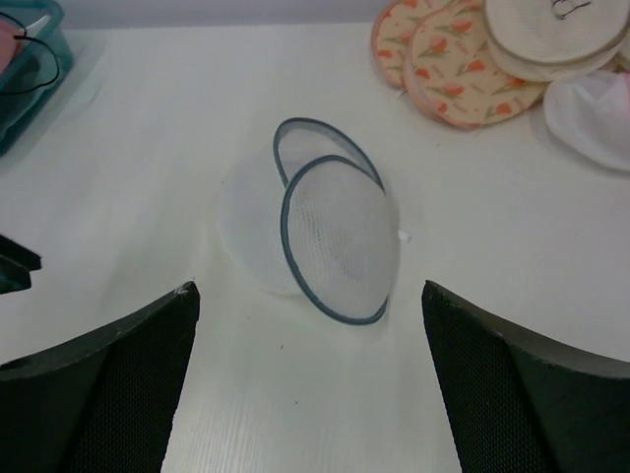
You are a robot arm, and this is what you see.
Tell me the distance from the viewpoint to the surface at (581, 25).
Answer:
The surface at (581, 25) sits about 17.5 inches away.
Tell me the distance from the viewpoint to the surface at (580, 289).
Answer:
The surface at (580, 289) sits about 15.1 inches away.
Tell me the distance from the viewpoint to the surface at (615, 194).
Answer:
The surface at (615, 194) sits about 17.0 inches away.
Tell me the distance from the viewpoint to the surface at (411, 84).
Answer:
The surface at (411, 84) sits about 20.0 inches away.
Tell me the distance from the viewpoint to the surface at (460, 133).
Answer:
The surface at (460, 133) sits about 19.8 inches away.
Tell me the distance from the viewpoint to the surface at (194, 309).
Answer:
The surface at (194, 309) sits about 5.7 inches away.
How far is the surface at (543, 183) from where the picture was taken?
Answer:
It's about 17.7 inches away.
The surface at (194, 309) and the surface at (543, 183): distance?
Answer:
17.7 inches or so.
